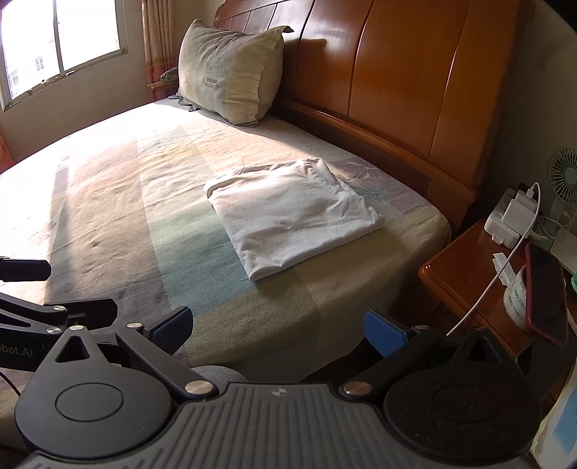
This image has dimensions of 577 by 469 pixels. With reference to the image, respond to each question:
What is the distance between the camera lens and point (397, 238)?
0.397m

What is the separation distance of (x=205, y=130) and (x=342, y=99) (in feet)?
1.433

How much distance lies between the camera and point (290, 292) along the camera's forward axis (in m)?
0.335

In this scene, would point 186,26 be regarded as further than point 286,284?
Yes

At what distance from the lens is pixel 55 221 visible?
48.6cm

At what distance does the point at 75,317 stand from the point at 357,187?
49.5 cm

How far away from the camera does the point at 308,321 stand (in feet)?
1.043

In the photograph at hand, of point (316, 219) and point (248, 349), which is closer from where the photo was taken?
point (248, 349)

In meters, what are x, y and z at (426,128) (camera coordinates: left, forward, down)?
(-0.290, 0.429, -0.224)

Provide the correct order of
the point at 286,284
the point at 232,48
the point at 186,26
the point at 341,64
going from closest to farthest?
the point at 286,284
the point at 341,64
the point at 232,48
the point at 186,26

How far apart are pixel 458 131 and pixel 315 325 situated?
0.414 meters

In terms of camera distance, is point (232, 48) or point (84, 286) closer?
point (84, 286)

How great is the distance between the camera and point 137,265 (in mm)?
377

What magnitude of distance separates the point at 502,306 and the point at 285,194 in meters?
0.392

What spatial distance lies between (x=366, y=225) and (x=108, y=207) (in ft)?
1.716

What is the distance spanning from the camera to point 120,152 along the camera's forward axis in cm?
73.7

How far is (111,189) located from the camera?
0.561 meters

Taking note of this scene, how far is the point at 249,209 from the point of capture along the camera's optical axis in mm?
430

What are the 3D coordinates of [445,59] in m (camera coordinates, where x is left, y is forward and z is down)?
(-0.311, 0.331, -0.342)

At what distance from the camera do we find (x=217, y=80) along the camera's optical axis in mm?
750

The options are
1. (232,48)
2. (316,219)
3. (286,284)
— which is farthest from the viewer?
(232,48)

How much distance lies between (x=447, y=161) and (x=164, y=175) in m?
0.611

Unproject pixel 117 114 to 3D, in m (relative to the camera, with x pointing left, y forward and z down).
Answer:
(1.493, 1.935, -1.199)
